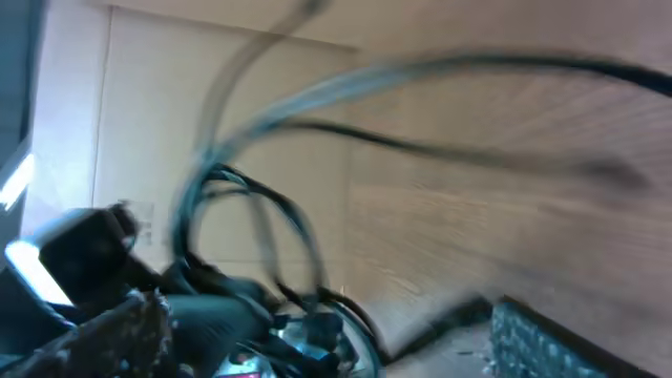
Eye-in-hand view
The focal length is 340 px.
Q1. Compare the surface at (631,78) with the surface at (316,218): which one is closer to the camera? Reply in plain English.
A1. That's the surface at (631,78).

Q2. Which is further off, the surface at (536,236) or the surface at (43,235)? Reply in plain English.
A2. That's the surface at (536,236).

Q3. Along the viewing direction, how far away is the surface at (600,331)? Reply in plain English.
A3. 270 millimetres.

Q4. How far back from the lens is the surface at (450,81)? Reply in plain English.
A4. I'd say 497 millimetres.

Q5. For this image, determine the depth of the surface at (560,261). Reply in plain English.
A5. It's about 307 millimetres away.

